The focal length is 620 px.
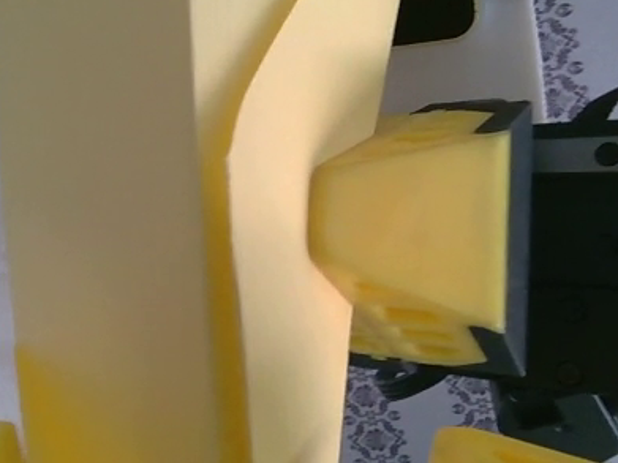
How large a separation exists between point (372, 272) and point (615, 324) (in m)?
0.074

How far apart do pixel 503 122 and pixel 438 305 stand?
0.031 meters

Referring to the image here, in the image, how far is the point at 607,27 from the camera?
74.2cm

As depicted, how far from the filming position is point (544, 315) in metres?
0.144

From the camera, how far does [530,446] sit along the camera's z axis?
86 mm

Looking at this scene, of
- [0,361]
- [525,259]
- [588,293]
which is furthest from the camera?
[0,361]

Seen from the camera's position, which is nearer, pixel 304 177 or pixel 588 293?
pixel 304 177

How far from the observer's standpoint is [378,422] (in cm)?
79.0

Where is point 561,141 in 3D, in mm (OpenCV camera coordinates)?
(55, -20, 146)

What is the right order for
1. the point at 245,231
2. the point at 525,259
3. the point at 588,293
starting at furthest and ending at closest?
the point at 588,293
the point at 525,259
the point at 245,231

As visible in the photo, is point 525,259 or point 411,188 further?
point 525,259

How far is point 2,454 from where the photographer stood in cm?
7.8

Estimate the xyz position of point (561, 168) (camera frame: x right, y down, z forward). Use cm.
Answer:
(5.5, -1.4, 14.6)

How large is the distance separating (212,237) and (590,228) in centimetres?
9.6

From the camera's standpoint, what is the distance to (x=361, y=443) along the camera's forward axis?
0.794 m

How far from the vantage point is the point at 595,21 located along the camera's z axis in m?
0.742

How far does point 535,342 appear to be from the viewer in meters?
0.145

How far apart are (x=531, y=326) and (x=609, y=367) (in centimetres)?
1.7

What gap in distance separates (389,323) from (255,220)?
0.131 feet

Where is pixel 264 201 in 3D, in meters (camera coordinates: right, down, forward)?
(-0.006, -0.004, 0.085)

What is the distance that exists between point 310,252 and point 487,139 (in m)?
0.030

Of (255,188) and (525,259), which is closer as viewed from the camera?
(255,188)

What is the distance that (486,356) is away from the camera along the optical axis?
119mm
